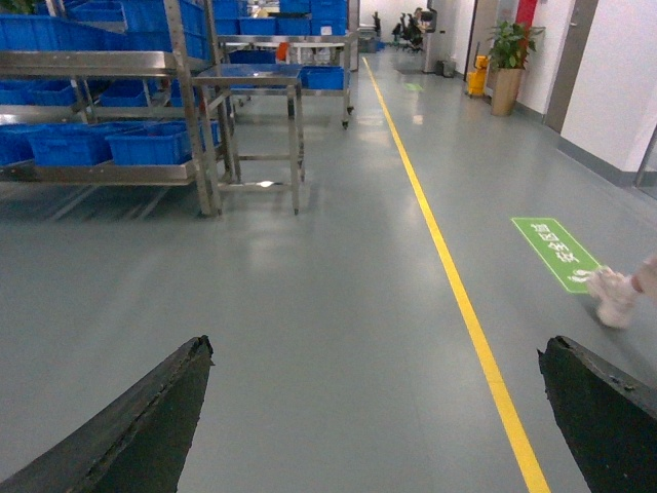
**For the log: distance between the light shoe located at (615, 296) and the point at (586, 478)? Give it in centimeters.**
179.9 centimeters

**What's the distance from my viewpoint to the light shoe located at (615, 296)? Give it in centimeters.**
156.8 centimeters

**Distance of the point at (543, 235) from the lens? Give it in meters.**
2.274 meters

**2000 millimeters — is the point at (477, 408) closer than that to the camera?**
yes

